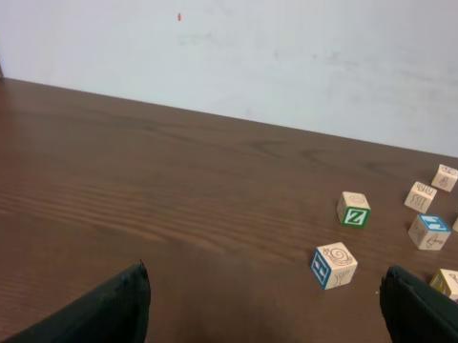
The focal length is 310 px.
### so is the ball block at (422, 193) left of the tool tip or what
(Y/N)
N

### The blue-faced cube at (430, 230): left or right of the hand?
right

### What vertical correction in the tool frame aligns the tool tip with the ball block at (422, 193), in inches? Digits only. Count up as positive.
-5.5

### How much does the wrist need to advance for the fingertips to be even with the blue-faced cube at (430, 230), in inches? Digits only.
8.5

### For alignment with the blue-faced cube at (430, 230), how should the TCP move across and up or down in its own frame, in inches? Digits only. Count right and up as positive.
7.3, -5.6

